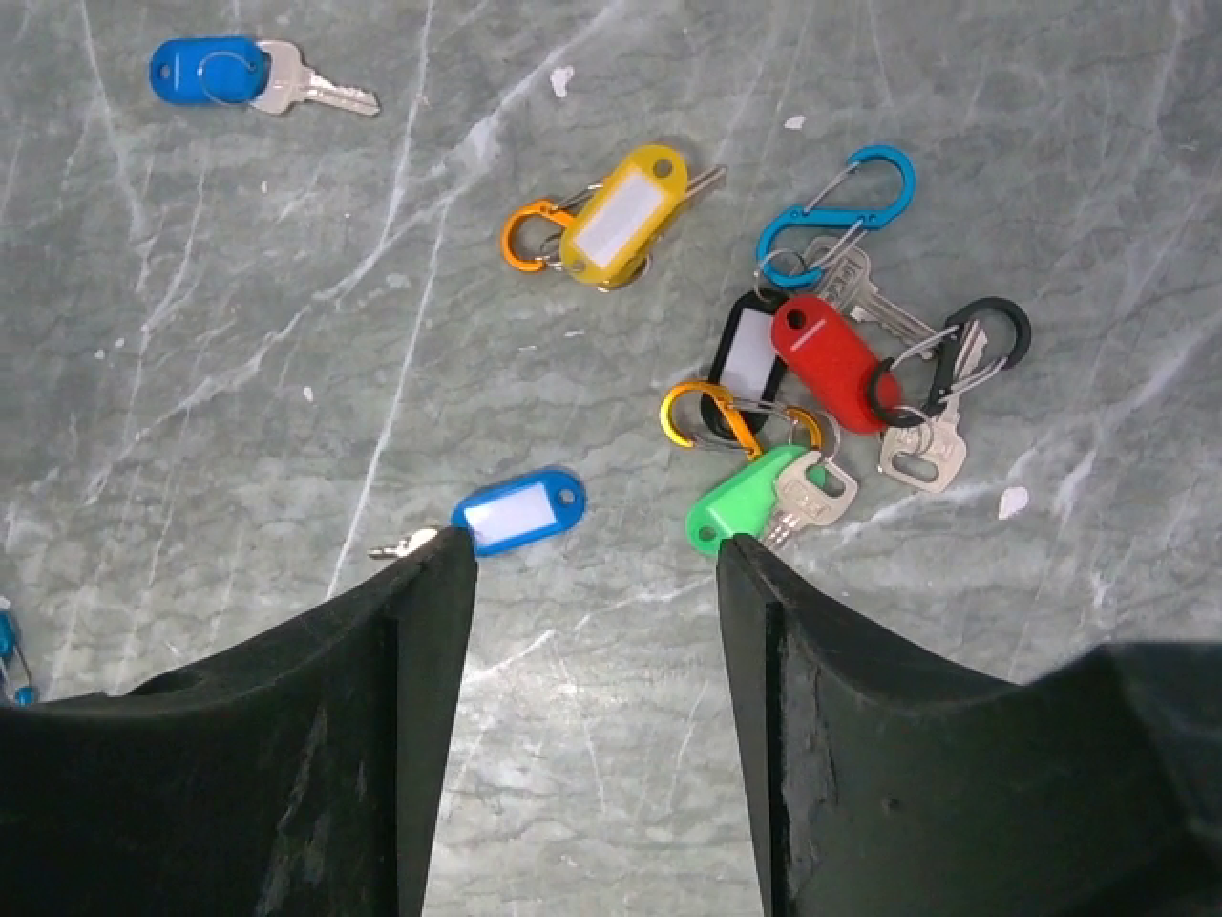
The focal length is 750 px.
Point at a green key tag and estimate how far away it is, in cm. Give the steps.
Position in the image: (736, 507)
Endpoints: (735, 476), (767, 521)
Span in pixels = sqrt((767 - 735)^2 + (521 - 476)^2) = 55 px
True span: about 1.8 cm
Depth = focal length * true span / span in pixels = 750 * 1.8 / 55 = 24.5 cm
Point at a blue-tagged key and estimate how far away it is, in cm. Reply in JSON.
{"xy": [193, 71], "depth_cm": 26.4}
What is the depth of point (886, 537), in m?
0.237
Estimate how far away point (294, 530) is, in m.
0.282
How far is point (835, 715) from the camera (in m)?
0.070
